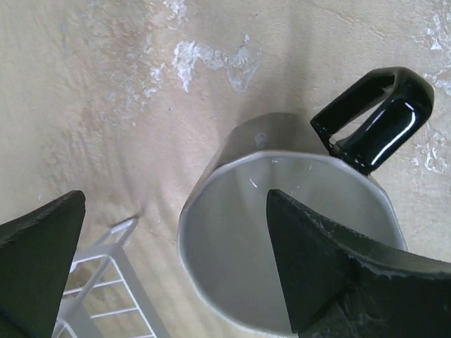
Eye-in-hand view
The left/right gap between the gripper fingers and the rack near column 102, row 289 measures 3.0 inches to the left.
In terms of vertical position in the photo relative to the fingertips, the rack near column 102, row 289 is further down.
